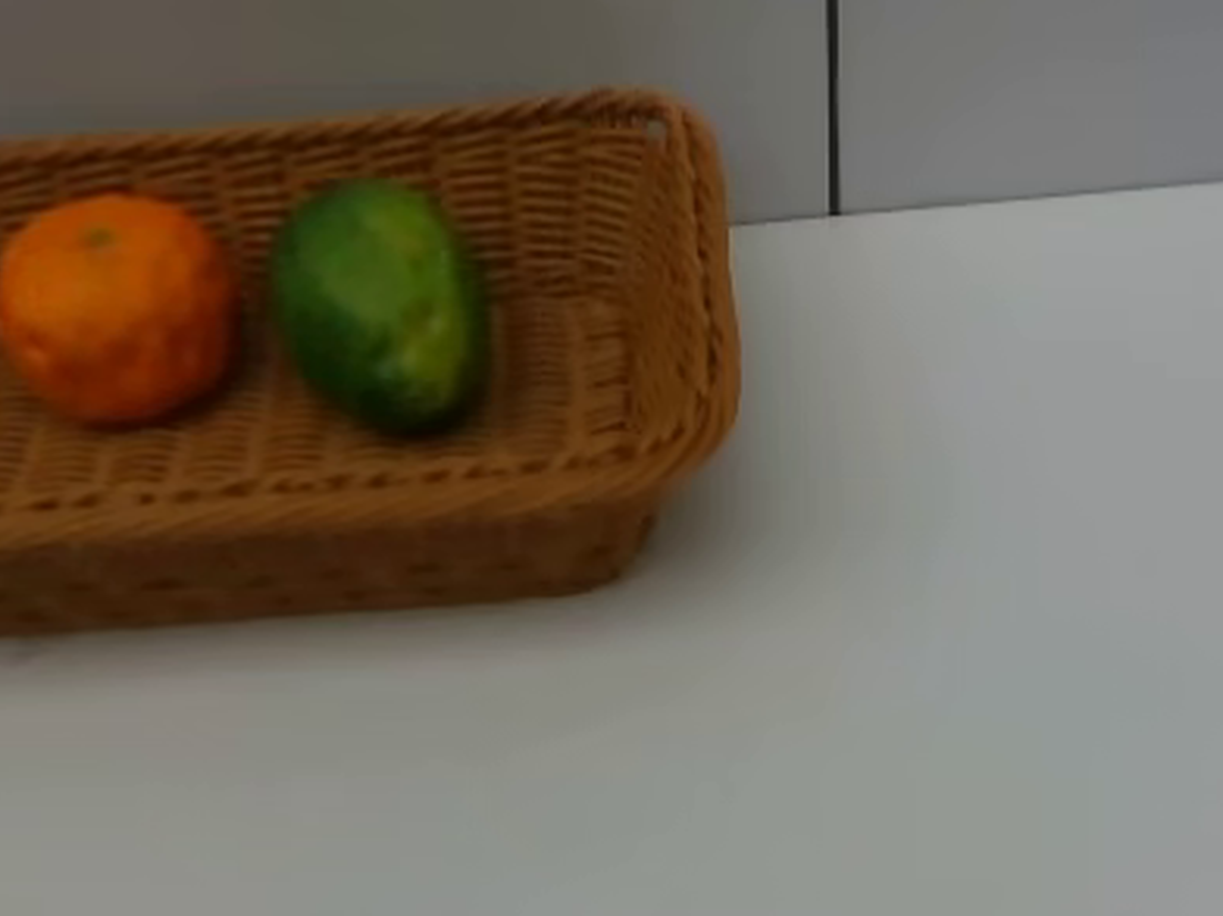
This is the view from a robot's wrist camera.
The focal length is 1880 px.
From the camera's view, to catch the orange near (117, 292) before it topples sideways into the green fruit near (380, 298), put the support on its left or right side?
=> right
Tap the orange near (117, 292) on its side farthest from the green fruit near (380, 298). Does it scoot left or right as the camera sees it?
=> right
